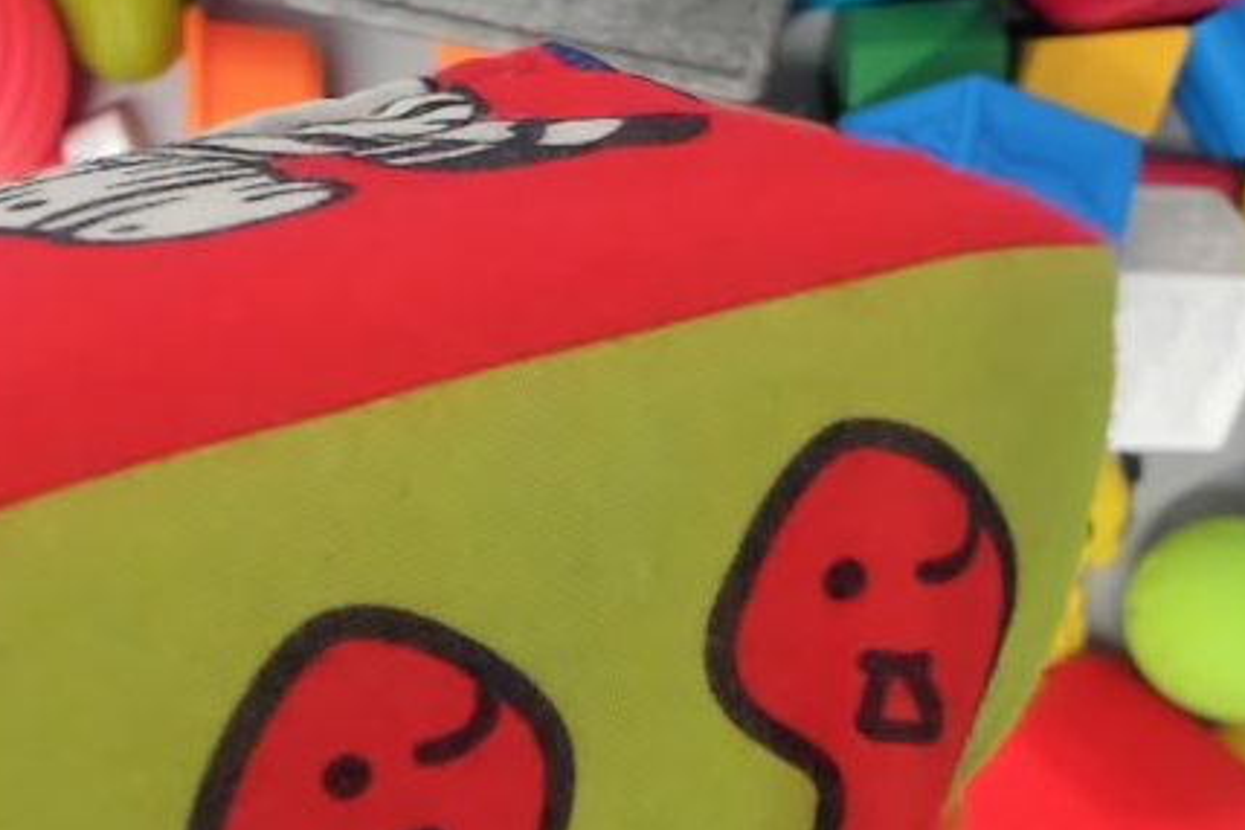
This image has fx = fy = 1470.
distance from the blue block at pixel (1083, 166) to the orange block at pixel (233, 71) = 21.7 centimetres.
